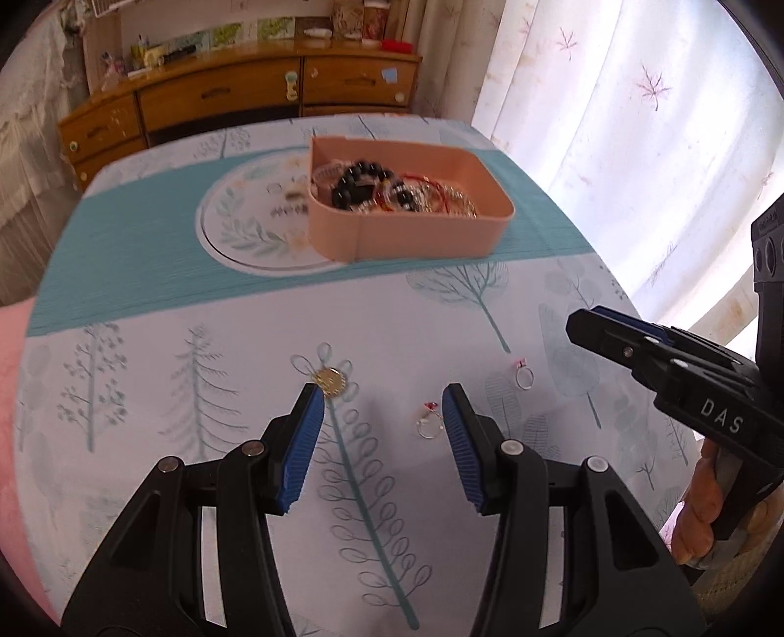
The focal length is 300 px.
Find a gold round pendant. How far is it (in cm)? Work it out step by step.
Pixel: (328, 379)
Edge pixels: (321, 369), (341, 393)
Size in the image = √((341 - 321)² + (393 - 369)²) = 31 px
True size ≈ 1.9 cm
Distance from the camera = focal length · true size / size in the image = 300 · 1.9 / 31 = 18.4 cm
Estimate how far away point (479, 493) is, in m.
0.065
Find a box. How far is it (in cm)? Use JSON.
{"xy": [344, 235], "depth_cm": 21.0}
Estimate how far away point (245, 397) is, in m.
0.162
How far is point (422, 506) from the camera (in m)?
0.141
